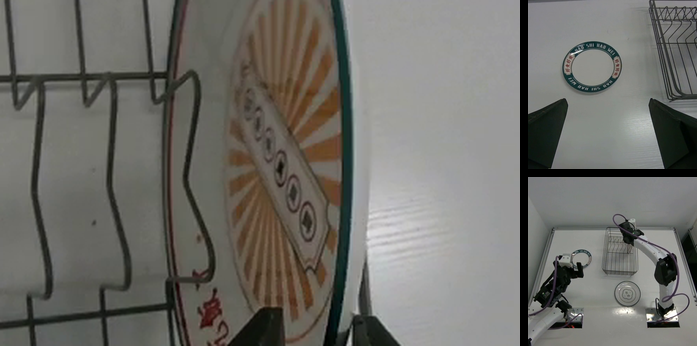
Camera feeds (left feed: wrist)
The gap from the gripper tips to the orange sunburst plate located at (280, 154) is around 4.9 centimeters.
